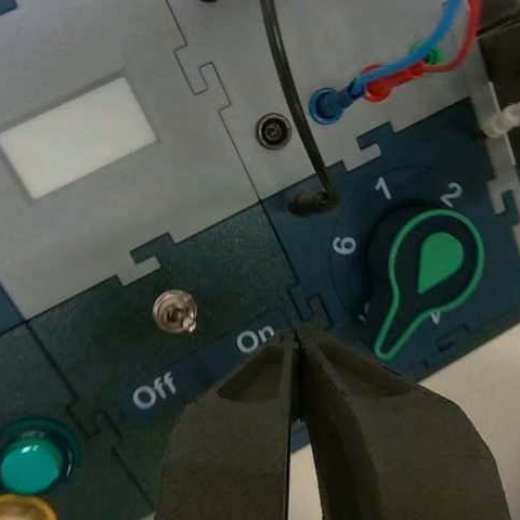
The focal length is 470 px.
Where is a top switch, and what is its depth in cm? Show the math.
Position in the image: (176, 311)
Edge pixels: (152, 312), (196, 312)
Span in the image = 196 − 152 = 44 px
Real span ≈ 1.7 cm
Distance = focal length × real span ÷ span in the image = 470 × 1.7 ÷ 44 = 18.2 cm
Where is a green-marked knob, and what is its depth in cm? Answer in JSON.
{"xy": [425, 272], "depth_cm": 18.3}
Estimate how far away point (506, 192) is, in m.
0.21
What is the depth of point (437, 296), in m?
0.19
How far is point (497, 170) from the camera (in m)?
0.20
